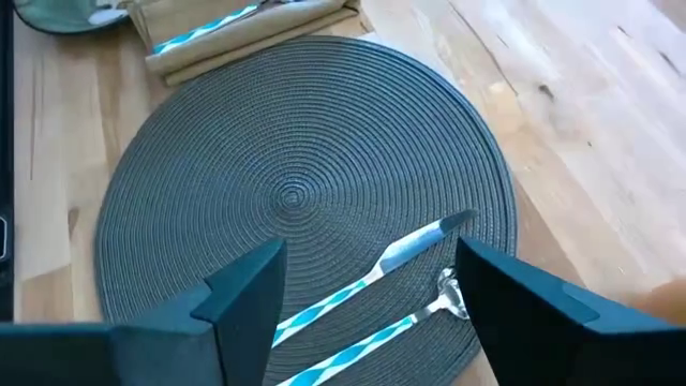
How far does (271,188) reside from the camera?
1.025 feet

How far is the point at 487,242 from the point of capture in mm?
277

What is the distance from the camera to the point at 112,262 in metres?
0.302

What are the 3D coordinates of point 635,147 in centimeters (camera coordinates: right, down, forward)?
(25.5, -4.1, 29.8)

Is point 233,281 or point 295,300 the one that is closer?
point 233,281

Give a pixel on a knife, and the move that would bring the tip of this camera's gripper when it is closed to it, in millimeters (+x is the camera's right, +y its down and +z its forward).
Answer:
(408, 252), offset (43, 29, 170)

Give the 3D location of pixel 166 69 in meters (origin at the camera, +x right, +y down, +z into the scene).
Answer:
(-0.187, -0.133, 0.366)

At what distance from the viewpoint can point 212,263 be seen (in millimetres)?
292

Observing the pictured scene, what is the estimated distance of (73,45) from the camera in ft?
1.349

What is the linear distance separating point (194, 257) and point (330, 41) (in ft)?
0.841

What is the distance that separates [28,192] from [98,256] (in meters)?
0.115

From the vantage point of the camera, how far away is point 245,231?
0.300 metres

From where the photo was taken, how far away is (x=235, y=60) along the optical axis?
1.219 ft

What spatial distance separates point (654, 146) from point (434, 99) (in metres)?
0.192

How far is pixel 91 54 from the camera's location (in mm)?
400

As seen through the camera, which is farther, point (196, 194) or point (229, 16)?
point (229, 16)

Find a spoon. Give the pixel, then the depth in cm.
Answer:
[445, 300], 26.2 cm

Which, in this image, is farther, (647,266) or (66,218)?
(66,218)

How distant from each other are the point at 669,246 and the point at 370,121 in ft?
0.855
